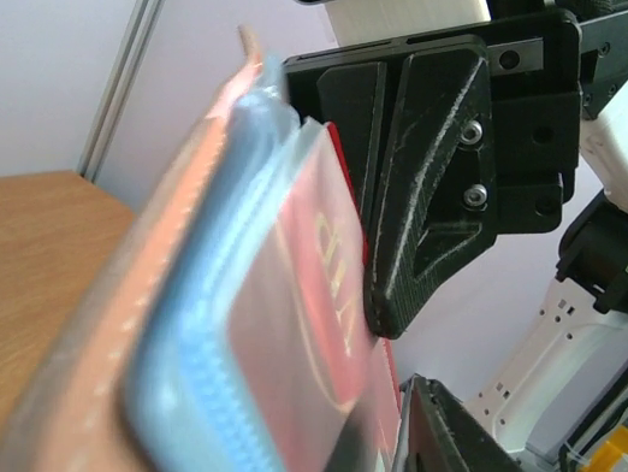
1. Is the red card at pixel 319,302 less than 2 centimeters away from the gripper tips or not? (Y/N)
N
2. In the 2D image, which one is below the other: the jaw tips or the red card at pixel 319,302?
the jaw tips
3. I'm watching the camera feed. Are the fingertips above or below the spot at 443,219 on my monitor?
below
